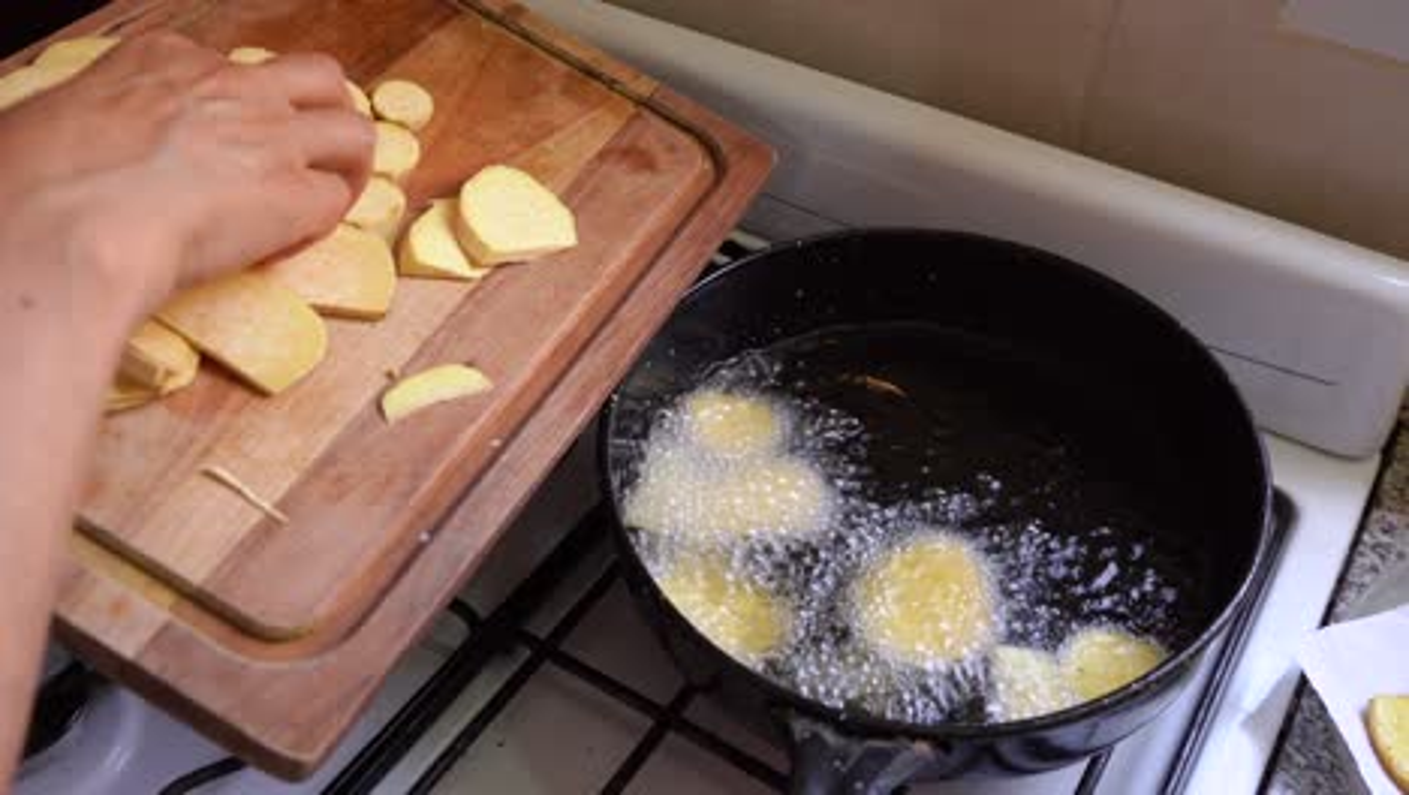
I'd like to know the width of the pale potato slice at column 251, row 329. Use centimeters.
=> Probably around 3.7 cm.
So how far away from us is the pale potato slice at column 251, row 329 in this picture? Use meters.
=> It's roughly 0.845 m from the lens.
